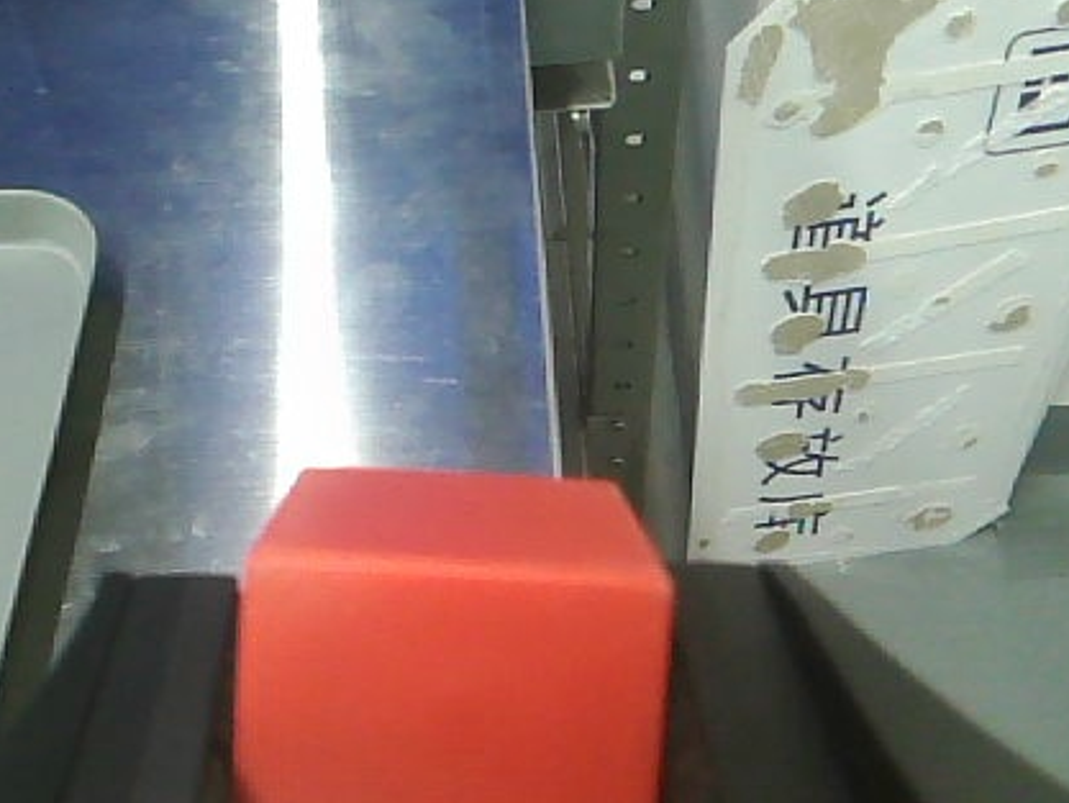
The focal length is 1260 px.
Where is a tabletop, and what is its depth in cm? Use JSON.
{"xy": [314, 227], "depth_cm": 41.1}
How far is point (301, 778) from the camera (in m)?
0.093
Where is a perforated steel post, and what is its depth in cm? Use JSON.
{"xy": [644, 124], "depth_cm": 75.5}
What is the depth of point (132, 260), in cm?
40.7
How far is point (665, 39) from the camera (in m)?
0.713
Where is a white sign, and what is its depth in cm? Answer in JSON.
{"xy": [929, 227], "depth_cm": 89.4}
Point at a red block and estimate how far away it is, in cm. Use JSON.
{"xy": [449, 729], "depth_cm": 9.3}
